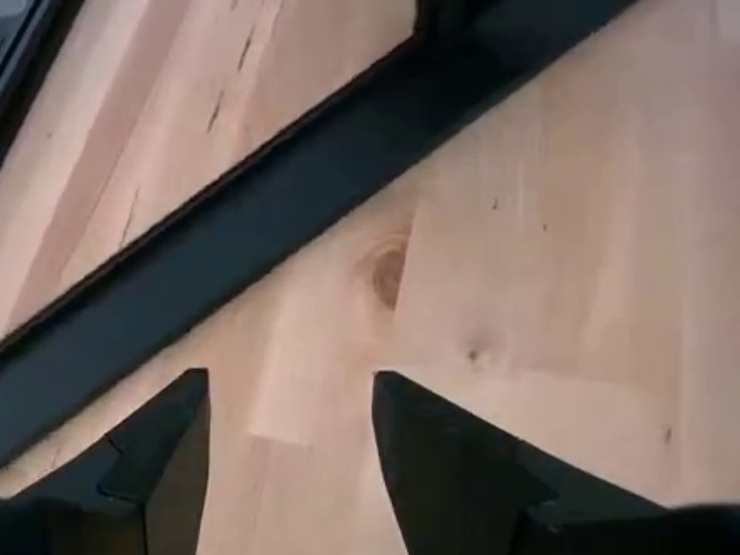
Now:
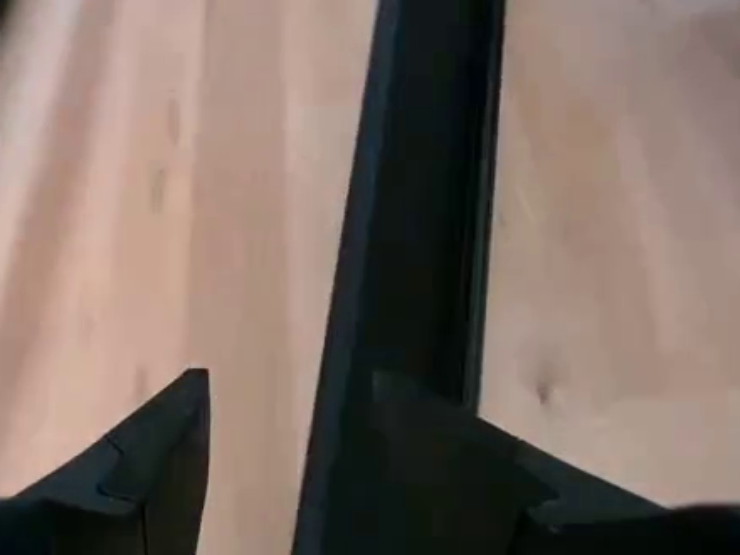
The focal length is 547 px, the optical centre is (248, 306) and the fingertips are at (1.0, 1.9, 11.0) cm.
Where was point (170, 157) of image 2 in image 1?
[232, 79]
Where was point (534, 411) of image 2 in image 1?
[460, 368]
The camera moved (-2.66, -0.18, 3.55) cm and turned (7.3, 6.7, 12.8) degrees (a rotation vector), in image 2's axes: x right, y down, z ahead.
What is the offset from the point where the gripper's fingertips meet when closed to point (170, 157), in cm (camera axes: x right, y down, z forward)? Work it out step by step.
In image 1: (232, 79)
Lens distortion: small
Without the rotation = (232, 79) rotated by (-7.3, -6.7, -12.8) degrees = (129, 170)
Parallax in x = 129 - 170 = -41 px
Pixels from centre = 129 - 248 = -119 px
Depth = (focal length × move right - pixels from centre × move ahead) / parallax = (547 × (-2.66) - (-119) × 3.55) / (-41) = (-1455.02 - (-422.45)) / (-41) = -1032.57 / (-41) = 25.2 cm
Right of the camera = (x - centre x) × depth / focal length = (170 - 248) × 25.2 / 547 = -3.6 cm
Down from the camera = (y - centre y) × depth / focal length = (157 - 306) × 25.2 / 547 = -6.9 cm
From the fingertips = (right, down, depth) - fingertips = (-3.6, -6.9, 25.2) - (1.0, 1.9, 11.0) = (-4.6, -8.8, 14.2) cm
If I closed now, would that point be between the fingertips? no
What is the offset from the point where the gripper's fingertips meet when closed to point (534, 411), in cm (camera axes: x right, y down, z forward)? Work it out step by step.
In image 1: (460, 368)
Lens distortion: small
Without the rotation = (460, 368) rotated by (-7.3, -6.7, -12.8) degrees = (408, 395)
Parallax in x = 408 - 534 = -126 px
Pixels from centre = 408 - 248 = 160 px
Depth = (focal length × move right - pixels from centre × move ahead) / parallax = (547 × (-2.66) - 160 × 3.55) / (-126) = (-1455.02 - 568) / (-126) = -2023.02 / (-126) = 16.1 cm
Right of the camera = (x - centre x) × depth / focal length = (534 - 248) × 16.1 / 547 = 8.4 cm
Down from the camera = (y - centre y) × depth / focal length = (411 - 306) × 16.1 / 547 = 3.1 cm
From the fingertips = (right, down, depth) - fingertips = (8.4, 3.1, 16.1) - (1.0, 1.9, 11.0) = (7.4, 1.2, 5.1) cm
If I closed now, would that point be between the fingertips? no
